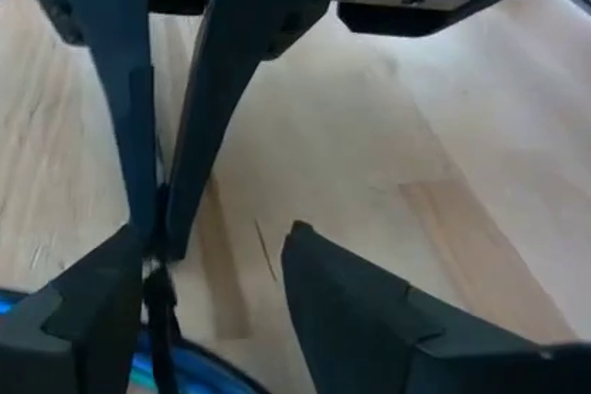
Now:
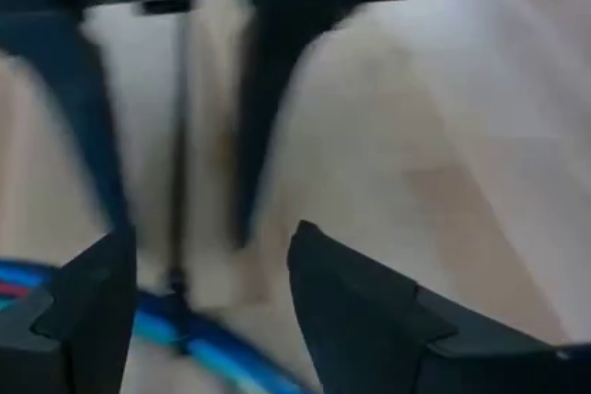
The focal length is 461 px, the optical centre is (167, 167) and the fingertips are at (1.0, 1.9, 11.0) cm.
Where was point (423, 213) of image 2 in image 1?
[420, 227]
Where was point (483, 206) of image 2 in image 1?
[485, 219]
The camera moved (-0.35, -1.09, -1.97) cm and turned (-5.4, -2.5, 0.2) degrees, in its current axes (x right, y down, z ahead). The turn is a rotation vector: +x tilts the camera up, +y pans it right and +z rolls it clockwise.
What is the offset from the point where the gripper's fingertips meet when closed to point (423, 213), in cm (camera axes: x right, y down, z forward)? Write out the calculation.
Match in image 1: (420, 227)
Lens distortion: small
With the camera's turn undone = (420, 227) rotated by (5.4, 2.5, -0.2) degrees = (445, 183)
Parallax in y = 183 - 213 = -30 px
Pixels from centre = 183 - 167 = 16 px
Depth = (focal length · move down - pixels from centre · move ahead) / parallax = (461 · (-1.09) - 16 · (-1.97)) / (-30) = (-502.49 - (-31.52)) / (-30) = -470.97 / (-30) = 15.7 cm
Right of the camera = (x - centre x) · depth / focal length = (423 - 167) · 15.7 / 461 = 8.7 cm
Down from the camera = (y - centre y) · depth / focal length = (213 - 167) · 15.7 / 461 = 1.6 cm
Offset = (right, down, depth) - fingertips = (8.7, 1.6, 15.7) - (1.0, 1.9, 11.0) = (7.7, -0.3, 4.7) cm
Would the fingertips close on that exact spot? no
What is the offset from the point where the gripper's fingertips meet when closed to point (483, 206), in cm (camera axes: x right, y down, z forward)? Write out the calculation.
Match in image 1: (485, 219)
Lens distortion: small
With the camera's turn undone = (485, 219) rotated by (5.4, 2.5, -0.2) degrees = (514, 175)
Parallax in x = 514 - 483 = 31 px
Pixels from centre = 514 - 167 = 347 px
Depth = (focal length · move right - pixels from centre · move ahead) / parallax = (461 · (-0.35) - 347 · (-1.97)) / 31 = (-161.35 - (-683.59)) / 31 = 522.24 / 31 = 16.8 cm
Right of the camera ≈ 11.7 cm
Down from the camera ≈ 1.5 cm
Offset = (right, down, depth) - fingertips = (11.7, 1.5, 16.8) - (1.0, 1.9, 11.0) = (10.7, -0.4, 5.8) cm
Would the fingertips close on that exact spot? no
